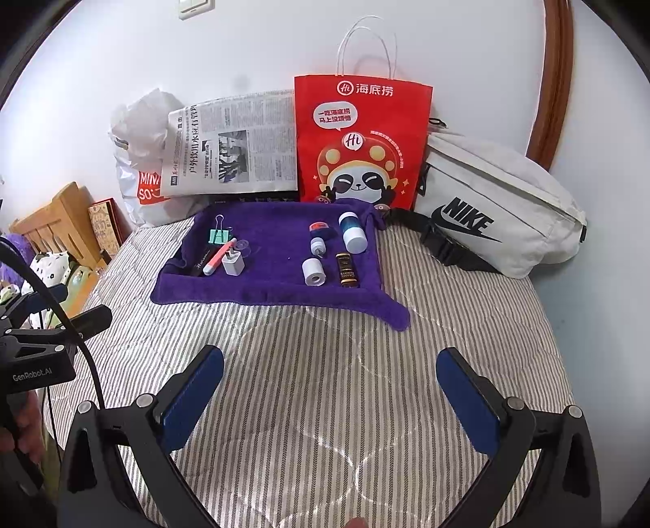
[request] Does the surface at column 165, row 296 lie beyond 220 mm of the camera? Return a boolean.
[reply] true
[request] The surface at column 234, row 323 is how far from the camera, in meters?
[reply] 0.322 m
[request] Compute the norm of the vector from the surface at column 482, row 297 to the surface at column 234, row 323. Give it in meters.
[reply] 0.381 m
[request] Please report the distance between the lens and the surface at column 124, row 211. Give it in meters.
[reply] 0.634 m
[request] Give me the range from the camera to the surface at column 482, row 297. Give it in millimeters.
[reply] 351 mm
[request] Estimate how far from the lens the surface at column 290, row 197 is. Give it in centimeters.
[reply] 50.4 cm
